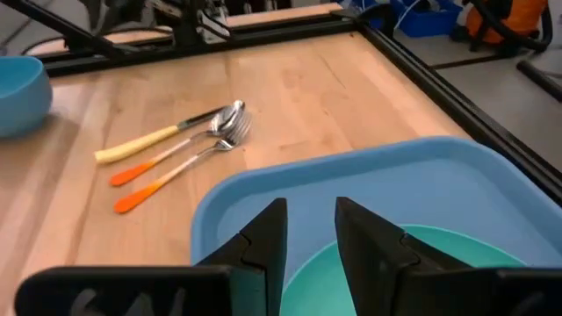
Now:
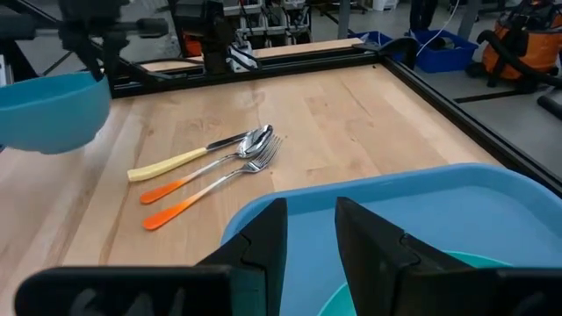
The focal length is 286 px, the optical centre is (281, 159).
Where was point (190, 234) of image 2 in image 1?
[162, 215]
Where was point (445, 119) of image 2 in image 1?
[419, 90]
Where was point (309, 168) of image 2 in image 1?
[282, 144]
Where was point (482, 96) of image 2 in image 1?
[463, 62]
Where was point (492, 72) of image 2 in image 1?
[475, 36]
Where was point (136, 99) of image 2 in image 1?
[102, 74]
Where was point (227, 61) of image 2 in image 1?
[198, 30]
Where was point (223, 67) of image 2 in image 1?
[194, 37]
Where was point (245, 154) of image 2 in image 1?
[217, 132]
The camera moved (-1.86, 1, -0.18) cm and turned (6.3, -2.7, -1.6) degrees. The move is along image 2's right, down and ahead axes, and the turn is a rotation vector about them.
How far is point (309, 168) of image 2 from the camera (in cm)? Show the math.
Same point in image 1: (282, 144)
Lens distortion: small
Corrected for the turn = (282, 144) rotated by (-6.3, 2.7, 1.6) degrees = (295, 176)
Parallax in x = 295 − 309 = -14 px
Pixels from centre = 295 − 281 = 14 px
Depth = (focal length × move right − pixels from centre × move ahead) ÷ parallax = (286 × (-1.86) − 14 × (-0.18)) ÷ (-14) = (-531.96 − (-2.52)) ÷ (-14) = -529.44 ÷ (-14) = 37.8 cm
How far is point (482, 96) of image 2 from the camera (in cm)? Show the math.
Same point in image 1: (463, 62)
Lens distortion: small
Corrected for the turn = (463, 62) rotated by (-6.3, 2.7, 1.6) degrees = (479, 99)
Parallax in x = 479 − 482 = -3 px, too small to triangulate
Depth ≈ 200.9 cm
